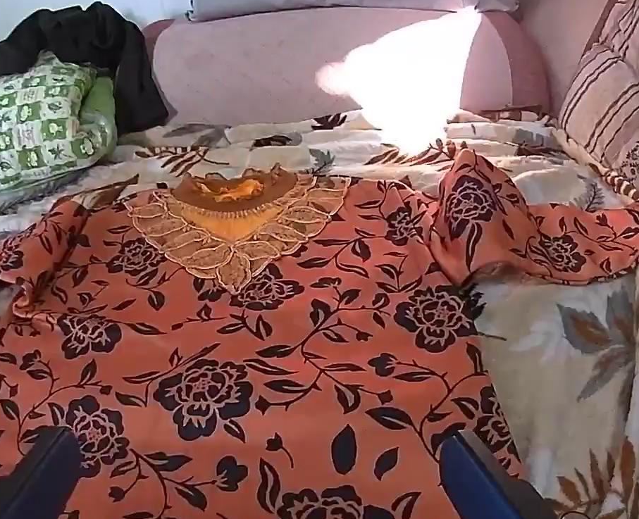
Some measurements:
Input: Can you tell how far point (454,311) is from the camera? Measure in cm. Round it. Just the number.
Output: 37
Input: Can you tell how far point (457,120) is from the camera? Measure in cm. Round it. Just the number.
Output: 68
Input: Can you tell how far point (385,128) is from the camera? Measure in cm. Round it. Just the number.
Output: 67
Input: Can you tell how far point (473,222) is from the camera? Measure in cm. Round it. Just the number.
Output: 40
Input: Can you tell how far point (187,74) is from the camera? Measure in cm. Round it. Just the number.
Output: 67
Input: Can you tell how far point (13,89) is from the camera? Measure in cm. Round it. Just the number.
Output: 55
